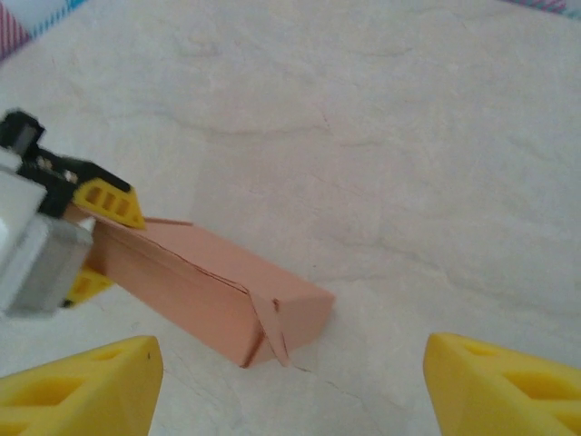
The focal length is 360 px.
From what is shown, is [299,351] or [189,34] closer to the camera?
[299,351]

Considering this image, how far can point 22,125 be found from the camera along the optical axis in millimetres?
179

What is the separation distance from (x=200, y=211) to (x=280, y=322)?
0.198 m

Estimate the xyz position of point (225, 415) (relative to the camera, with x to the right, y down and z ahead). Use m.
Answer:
(-0.047, 0.151, 0.272)

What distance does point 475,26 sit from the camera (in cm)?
41.2

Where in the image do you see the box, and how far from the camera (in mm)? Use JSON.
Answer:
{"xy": [209, 282], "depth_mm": 197}

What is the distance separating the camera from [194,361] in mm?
295

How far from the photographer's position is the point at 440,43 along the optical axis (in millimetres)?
410

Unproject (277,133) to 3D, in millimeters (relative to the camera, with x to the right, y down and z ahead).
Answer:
(-10, -95, 393)

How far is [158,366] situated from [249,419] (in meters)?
0.208

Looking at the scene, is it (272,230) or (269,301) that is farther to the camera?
(272,230)

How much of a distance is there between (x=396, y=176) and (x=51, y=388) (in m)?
0.319

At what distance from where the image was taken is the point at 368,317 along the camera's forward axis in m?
0.287

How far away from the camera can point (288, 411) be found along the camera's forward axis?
10.49 inches

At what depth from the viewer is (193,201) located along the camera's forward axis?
1.218ft

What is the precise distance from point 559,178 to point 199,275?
31.7 centimetres

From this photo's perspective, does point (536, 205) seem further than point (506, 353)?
Yes

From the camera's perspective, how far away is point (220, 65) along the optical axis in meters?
0.463
